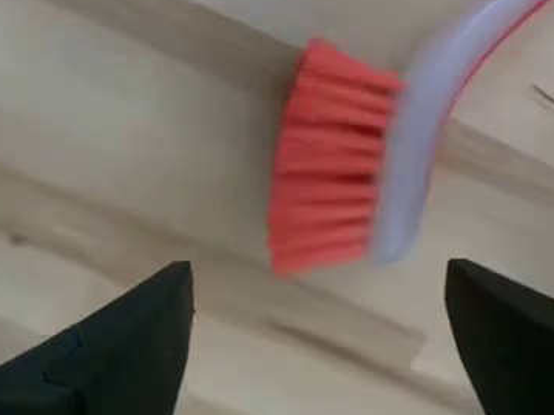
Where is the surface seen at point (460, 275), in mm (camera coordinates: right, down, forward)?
(37, 14, 100)

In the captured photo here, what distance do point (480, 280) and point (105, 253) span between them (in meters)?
0.13

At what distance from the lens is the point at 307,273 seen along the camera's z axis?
178mm

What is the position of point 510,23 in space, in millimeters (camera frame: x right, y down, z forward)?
(70, -55, 149)

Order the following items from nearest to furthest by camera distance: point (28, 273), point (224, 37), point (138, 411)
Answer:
point (138, 411), point (224, 37), point (28, 273)

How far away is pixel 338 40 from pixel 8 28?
106 mm

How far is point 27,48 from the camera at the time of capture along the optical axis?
0.16 m

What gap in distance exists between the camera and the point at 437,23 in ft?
0.51

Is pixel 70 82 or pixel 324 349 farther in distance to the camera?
pixel 324 349

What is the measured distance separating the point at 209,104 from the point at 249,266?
57 millimetres

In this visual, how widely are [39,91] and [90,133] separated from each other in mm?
21

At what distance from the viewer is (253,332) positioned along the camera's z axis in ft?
0.60

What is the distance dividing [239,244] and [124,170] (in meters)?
0.05

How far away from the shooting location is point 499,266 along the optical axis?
17.6 centimetres

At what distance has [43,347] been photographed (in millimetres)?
68

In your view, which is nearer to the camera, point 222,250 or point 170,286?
point 170,286

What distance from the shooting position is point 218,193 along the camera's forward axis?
0.17 m

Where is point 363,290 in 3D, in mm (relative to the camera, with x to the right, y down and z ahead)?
(31, 30, 179)

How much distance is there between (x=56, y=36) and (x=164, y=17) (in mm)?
36

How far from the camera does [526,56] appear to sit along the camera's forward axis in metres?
0.16

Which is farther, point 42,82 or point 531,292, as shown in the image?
point 42,82

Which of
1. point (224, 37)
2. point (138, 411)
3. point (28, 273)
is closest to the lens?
point (138, 411)

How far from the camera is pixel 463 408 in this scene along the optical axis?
19.0 cm
